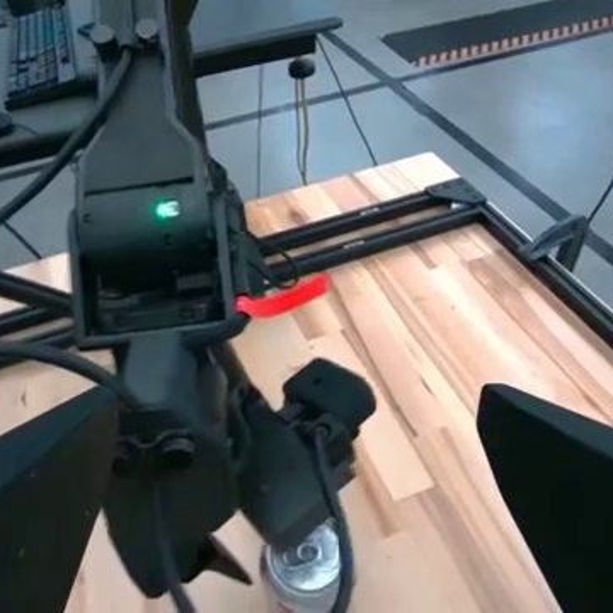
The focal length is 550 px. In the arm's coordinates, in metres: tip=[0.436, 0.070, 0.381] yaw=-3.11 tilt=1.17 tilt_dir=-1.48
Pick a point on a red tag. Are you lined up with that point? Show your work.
Red tag: at (254, 307)
Spot straight below the gripper: below the image
Offset right in the image ≈ -0.022 m
Offset up in the image ≈ 0.132 m
Image right, in the arm's axes = (cos(yaw), sin(yaw)) = (cos(-3.11), sin(-3.11)) = (-1.000, -0.032)
Image up, in the arm's axes = (-sin(yaw), cos(yaw)) = (0.032, -1.000)
Move = offset right * image right + offset up * image up = -0.022 * (-1.000, -0.032) + 0.132 * (0.032, -1.000) = (0.026, -0.131) m
Goal = tip + move = (0.436, 0.070) + (0.026, -0.131) = (0.462, -0.061) m
Length of the move = sqrt(0.026^2 + (-0.131)^2) = 0.134 m
Lined up (within 0.02 m)? 0.134 >= 0.02, so no
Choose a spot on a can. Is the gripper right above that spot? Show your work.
Can: at (300, 569)
Spot straight below the gripper: below the image
Offset right in the image ≈ -0.014 m
Offset up in the image ≈ 0.072 m
Image right, in the arm's axes = (cos(yaw), sin(yaw)) = (cos(-3.11), sin(-3.11)) = (-1.000, -0.032)
Image up, in the arm's axes = (-sin(yaw), cos(yaw)) = (0.032, -1.000)
Move = offset right * image right + offset up * image up = -0.014 * (-1.000, -0.032) + 0.072 * (0.032, -1.000) = (0.016, -0.072) m
Goal = tip + move = (0.436, 0.070) + (0.016, -0.072) = (0.452, -0.002) m
Length of the move = sqrt(0.016^2 + (-0.072)^2) = 0.074 m
Lined up (within 0.02 m)? 0.074 >= 0.02, so no
